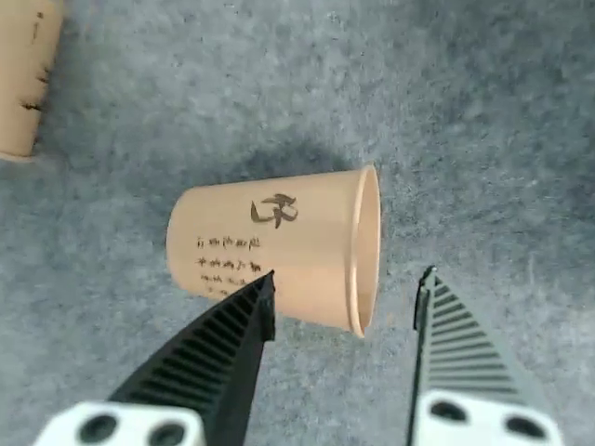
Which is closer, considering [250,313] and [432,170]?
[250,313]

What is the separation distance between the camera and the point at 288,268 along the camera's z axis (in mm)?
162

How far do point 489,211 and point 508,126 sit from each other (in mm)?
41

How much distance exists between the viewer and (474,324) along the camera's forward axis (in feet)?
0.321

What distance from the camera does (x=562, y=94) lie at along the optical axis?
196 millimetres

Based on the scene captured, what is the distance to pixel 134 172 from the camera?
24.0 cm

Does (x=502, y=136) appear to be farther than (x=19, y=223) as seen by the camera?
No

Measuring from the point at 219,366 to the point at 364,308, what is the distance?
10.9 cm

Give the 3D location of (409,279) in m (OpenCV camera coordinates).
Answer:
(0.058, 0.029, 0.218)

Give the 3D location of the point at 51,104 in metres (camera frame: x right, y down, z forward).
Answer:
(-0.143, -0.069, 0.245)

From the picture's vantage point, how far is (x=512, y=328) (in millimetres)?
211

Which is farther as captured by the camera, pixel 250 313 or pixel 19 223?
pixel 19 223

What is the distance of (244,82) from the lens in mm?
223

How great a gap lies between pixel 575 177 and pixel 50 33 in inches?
10.68

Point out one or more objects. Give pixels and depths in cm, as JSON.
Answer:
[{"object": "cup", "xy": [23, 75], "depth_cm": 20.9}]

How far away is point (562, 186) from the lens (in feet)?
0.657

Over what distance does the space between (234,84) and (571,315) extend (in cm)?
20.6

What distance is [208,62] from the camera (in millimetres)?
225
